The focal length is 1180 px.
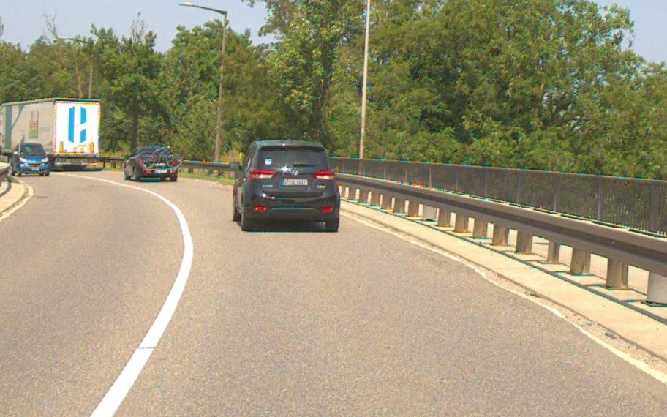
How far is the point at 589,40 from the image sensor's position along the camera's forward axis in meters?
44.7

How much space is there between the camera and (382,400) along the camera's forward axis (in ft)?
23.9

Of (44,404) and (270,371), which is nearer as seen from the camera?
(44,404)

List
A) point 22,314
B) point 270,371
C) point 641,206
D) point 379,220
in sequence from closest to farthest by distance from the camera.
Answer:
point 270,371 → point 22,314 → point 641,206 → point 379,220

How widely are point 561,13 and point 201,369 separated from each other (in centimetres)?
4125

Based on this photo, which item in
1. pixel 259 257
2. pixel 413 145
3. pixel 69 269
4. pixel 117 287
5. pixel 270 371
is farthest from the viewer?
pixel 413 145

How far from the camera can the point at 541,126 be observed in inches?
1660

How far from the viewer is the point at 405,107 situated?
139 feet

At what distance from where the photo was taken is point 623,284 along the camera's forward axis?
12349mm

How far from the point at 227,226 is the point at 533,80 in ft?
74.9

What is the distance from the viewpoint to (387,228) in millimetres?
22131

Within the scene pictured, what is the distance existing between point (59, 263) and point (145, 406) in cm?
892

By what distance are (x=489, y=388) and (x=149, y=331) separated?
3.38 m

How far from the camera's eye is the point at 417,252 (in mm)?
17208

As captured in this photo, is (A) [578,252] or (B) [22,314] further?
(A) [578,252]

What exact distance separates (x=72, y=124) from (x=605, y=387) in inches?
2424

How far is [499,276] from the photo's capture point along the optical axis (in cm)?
1392

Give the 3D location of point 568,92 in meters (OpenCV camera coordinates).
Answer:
(9.68, -4.54, 48.11)

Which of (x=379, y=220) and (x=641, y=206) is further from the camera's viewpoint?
(x=379, y=220)

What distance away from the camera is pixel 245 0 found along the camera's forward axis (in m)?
54.8

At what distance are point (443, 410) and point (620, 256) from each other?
202 inches

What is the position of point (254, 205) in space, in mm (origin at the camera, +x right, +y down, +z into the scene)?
(-1357, -52, 20335)

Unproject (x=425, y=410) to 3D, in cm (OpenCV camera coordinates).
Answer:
(54, 112, 693)
